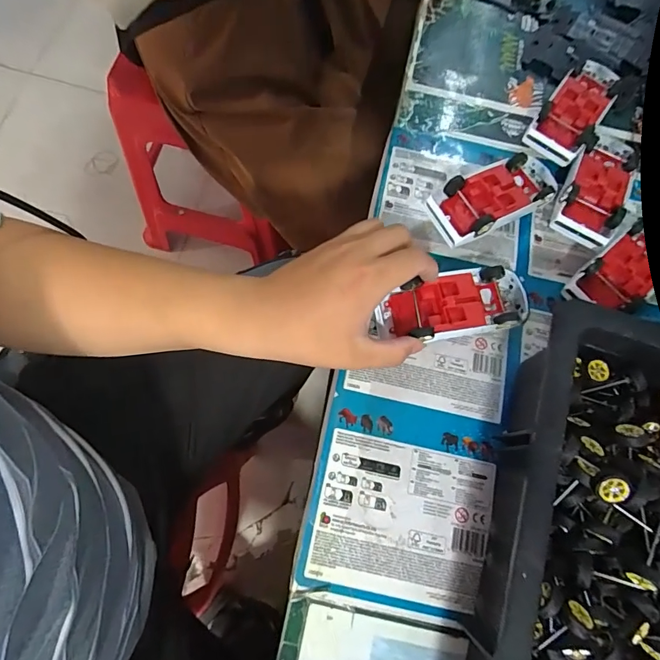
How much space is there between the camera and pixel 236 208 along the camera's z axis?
1.14m

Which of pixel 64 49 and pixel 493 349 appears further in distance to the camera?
pixel 64 49

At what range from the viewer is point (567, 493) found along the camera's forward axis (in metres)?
0.27

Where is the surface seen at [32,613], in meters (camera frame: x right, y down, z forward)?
(-0.175, 0.167, 0.251)

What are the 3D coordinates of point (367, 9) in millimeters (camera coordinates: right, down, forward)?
(61, -524, 696)

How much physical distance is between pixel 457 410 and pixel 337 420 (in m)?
0.10

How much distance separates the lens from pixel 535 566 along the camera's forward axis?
9.40 inches

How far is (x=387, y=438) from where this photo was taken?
0.34 meters

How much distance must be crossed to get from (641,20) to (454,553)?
0.59 meters

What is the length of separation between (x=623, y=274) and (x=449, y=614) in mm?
312

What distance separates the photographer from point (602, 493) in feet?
0.82

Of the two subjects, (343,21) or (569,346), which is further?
(343,21)

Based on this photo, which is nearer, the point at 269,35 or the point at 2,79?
the point at 269,35

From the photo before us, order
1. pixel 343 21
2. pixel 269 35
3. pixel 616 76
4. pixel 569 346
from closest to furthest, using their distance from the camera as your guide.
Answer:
pixel 569 346 → pixel 616 76 → pixel 269 35 → pixel 343 21

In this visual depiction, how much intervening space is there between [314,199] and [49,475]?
53.2 centimetres

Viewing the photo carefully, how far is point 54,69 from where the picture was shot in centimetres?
124.6

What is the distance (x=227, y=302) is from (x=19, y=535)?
0.18 meters

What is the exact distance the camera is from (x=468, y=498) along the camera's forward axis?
13.21 inches

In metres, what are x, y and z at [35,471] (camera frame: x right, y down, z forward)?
(-0.196, 0.094, 0.283)

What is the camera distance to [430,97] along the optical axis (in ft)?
1.49

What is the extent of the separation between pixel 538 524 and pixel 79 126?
155.7 centimetres

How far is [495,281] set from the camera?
366 millimetres

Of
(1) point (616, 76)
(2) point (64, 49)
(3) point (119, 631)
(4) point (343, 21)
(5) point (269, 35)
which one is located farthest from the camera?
(2) point (64, 49)
